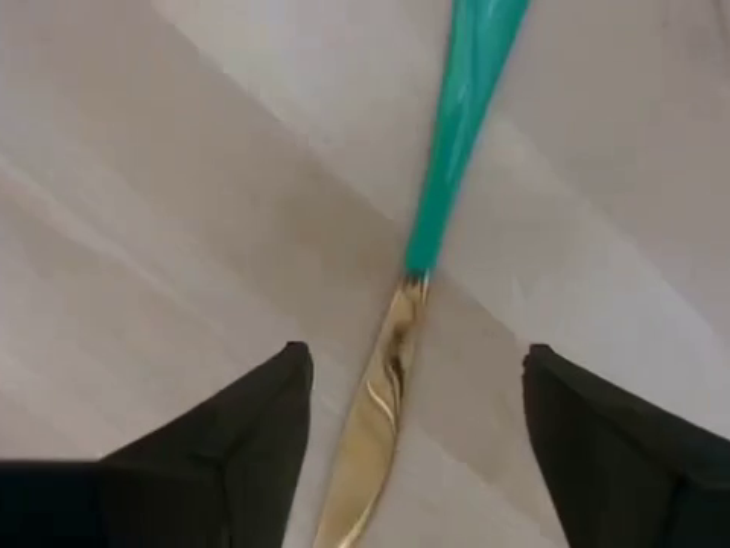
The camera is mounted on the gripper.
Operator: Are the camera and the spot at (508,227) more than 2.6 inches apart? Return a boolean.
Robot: True
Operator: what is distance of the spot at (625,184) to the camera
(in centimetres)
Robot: 15.4 centimetres.
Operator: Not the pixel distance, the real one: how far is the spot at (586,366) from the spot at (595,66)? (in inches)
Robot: 3.8 inches.
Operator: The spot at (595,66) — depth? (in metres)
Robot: 0.147 metres.
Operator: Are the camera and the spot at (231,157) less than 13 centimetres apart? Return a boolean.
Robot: False
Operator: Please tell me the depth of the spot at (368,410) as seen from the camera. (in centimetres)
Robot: 18.0 centimetres.
